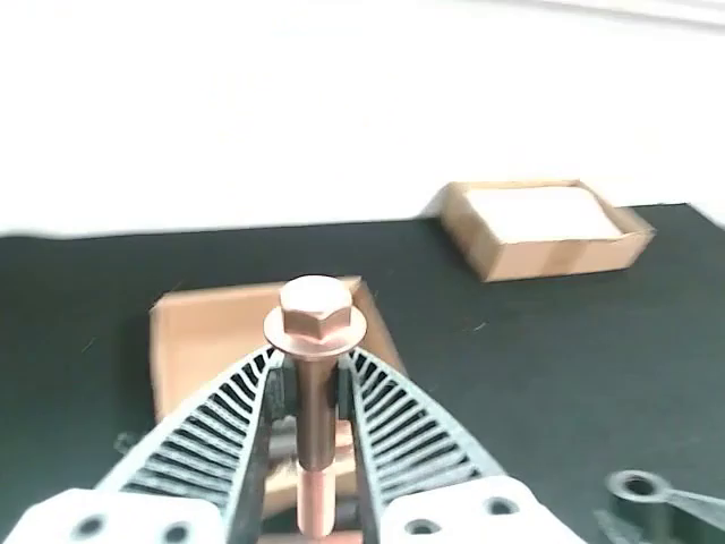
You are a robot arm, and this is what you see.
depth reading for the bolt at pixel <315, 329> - 0.105 meters
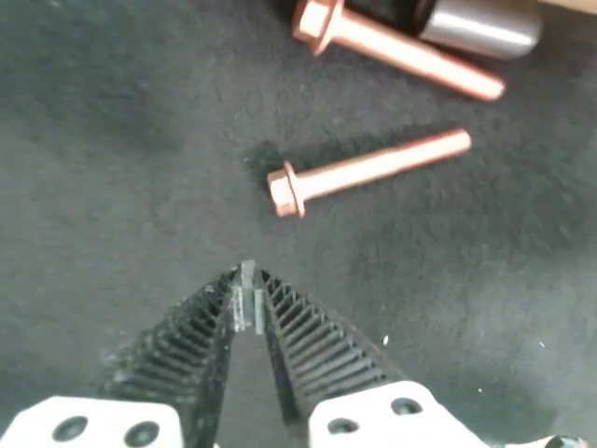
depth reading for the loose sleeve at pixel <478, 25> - 0.132 meters
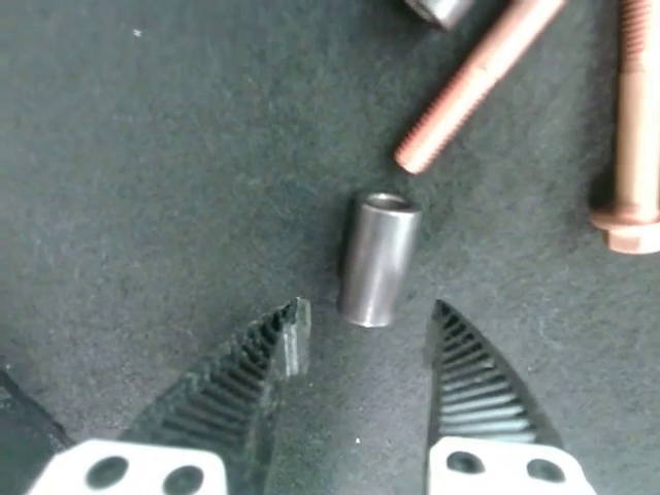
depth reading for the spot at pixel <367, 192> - 0.132 meters
